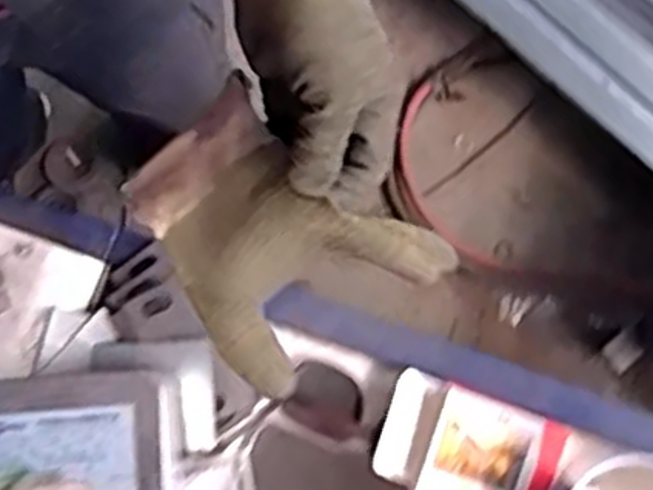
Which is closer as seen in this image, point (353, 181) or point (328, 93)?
point (328, 93)

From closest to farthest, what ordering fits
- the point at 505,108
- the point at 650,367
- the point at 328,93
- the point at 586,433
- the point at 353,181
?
the point at 328,93 < the point at 353,181 < the point at 586,433 < the point at 650,367 < the point at 505,108

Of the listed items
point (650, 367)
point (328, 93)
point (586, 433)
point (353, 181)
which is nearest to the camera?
point (328, 93)

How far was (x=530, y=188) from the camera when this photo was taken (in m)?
1.50

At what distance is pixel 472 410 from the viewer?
716 mm

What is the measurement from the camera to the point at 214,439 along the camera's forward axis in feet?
2.39

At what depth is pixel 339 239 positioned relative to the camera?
0.55m

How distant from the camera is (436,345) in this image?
765mm

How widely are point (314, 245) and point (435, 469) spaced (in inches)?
9.38

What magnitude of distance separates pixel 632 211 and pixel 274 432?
0.80 metres

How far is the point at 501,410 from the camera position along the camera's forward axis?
71.8 centimetres

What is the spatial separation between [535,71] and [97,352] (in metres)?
0.87

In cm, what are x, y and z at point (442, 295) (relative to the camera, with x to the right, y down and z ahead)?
(17.3, 7.3, 140.2)

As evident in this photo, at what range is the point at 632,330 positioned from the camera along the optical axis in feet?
4.42

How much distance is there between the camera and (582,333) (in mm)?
1407

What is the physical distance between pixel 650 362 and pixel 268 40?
977 mm

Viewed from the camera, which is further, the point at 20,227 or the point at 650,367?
the point at 650,367

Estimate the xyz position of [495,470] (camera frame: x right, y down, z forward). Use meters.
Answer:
(0.127, 0.168, 0.718)

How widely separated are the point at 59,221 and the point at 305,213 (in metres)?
0.31

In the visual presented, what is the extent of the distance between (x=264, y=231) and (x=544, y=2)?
0.96 m

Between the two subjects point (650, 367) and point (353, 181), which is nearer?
point (353, 181)

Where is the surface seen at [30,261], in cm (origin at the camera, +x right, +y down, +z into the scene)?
(-22.9, 1.1, 76.2)

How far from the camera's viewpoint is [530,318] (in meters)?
1.45
